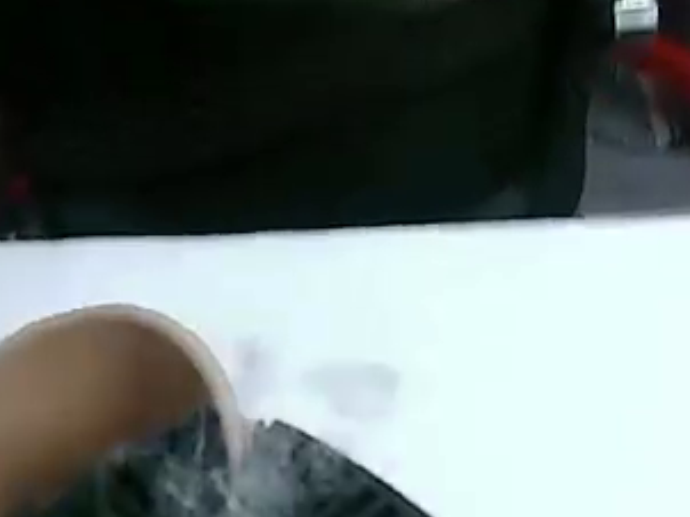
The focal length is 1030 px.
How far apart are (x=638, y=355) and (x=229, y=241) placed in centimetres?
18.2

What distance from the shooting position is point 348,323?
1.421ft

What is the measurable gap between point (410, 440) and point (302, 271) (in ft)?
0.31

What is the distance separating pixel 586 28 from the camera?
0.69 metres

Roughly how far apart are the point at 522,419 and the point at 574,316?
0.05m

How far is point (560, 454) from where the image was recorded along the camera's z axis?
0.39 meters

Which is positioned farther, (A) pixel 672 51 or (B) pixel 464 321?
(A) pixel 672 51

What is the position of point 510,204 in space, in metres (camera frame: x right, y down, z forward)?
(0.128, -0.041, 0.808)

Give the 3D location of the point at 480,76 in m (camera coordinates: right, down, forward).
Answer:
(0.091, -0.122, 0.699)

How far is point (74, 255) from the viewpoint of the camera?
468mm

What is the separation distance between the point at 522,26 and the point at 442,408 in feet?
1.16

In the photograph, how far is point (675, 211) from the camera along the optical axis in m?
1.40

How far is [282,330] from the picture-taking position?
433mm

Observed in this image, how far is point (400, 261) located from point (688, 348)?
0.397ft

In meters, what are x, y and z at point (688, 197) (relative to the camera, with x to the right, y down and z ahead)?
(0.455, -0.080, 1.406)

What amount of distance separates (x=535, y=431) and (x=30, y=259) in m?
0.24

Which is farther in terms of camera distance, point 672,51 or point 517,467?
point 672,51

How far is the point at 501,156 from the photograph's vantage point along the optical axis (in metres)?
0.77

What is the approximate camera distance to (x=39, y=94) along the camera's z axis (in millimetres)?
679

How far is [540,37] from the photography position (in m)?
0.69
